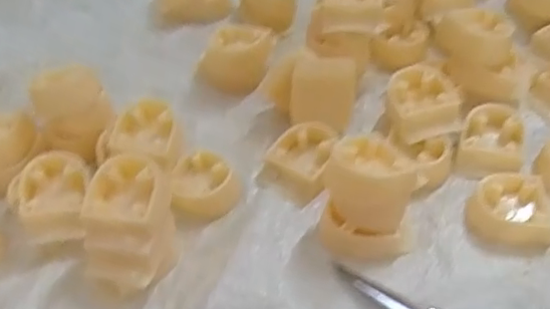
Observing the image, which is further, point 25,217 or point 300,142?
point 300,142

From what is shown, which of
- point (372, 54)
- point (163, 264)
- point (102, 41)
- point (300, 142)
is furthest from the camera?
point (102, 41)

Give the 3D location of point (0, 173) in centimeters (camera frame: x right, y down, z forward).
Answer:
(-20.1, 1.4, 42.8)

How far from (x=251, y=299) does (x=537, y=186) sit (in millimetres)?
212

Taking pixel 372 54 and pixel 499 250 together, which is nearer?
pixel 499 250

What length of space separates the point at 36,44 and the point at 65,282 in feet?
0.978

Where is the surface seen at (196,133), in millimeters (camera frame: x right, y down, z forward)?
(-64, -16, 480)

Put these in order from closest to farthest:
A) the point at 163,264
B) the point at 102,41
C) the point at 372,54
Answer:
the point at 163,264, the point at 372,54, the point at 102,41

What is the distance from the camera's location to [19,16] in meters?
0.609

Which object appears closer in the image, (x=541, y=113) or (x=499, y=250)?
(x=499, y=250)

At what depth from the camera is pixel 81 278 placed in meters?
0.383

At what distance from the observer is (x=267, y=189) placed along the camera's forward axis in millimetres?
428

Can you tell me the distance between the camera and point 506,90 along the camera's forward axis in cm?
46.2

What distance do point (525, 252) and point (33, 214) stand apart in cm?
32.9

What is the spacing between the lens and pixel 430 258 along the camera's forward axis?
0.386 m

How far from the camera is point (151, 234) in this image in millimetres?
357

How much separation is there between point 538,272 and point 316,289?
0.475 ft

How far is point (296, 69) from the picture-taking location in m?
0.448

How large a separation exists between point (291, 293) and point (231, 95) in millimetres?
204

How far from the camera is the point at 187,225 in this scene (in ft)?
1.370

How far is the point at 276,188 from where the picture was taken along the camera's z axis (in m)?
0.429

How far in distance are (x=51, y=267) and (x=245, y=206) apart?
0.141m

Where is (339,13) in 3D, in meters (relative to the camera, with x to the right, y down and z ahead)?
(0.050, -0.109, 0.467)
